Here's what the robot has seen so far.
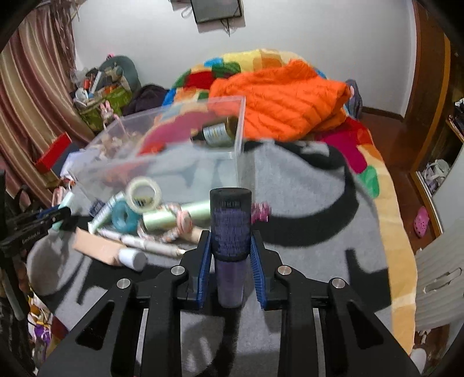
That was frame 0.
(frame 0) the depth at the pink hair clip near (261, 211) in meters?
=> 0.189 m
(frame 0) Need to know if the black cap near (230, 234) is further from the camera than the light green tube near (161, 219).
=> nope
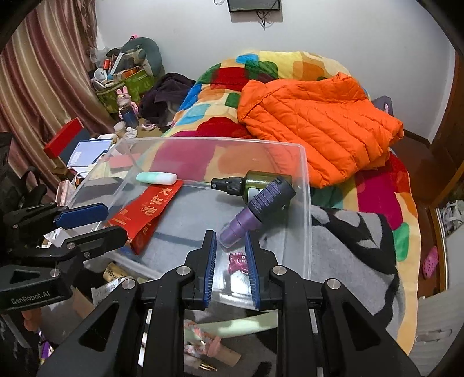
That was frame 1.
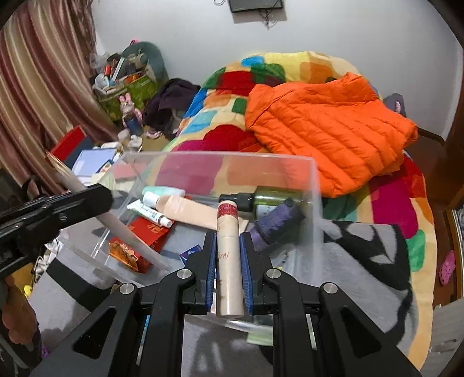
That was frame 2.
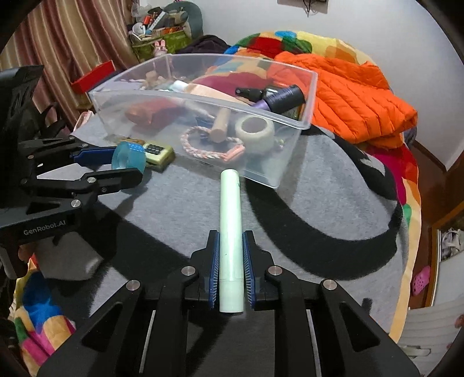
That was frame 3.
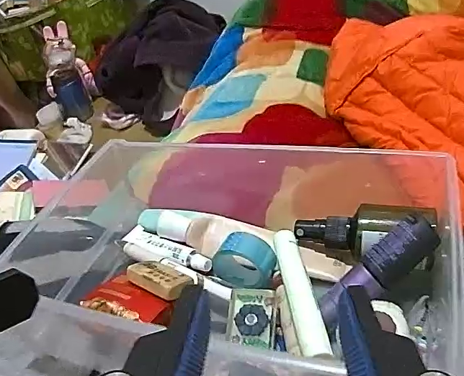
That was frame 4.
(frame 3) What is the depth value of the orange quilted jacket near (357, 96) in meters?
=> 0.306 m
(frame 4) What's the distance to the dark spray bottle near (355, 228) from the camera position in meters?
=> 0.275 m
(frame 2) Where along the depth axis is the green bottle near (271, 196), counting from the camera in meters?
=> 0.191 m
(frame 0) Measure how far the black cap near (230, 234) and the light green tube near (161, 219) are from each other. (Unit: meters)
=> 0.092 m
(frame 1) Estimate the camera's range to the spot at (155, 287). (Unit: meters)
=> 0.069 m
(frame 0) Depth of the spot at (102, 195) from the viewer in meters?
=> 0.230 m
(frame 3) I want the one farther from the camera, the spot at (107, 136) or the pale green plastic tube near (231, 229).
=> the spot at (107, 136)
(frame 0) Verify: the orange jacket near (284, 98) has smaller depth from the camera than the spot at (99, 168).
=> nope
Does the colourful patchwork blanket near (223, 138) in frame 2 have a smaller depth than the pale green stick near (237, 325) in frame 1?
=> nope
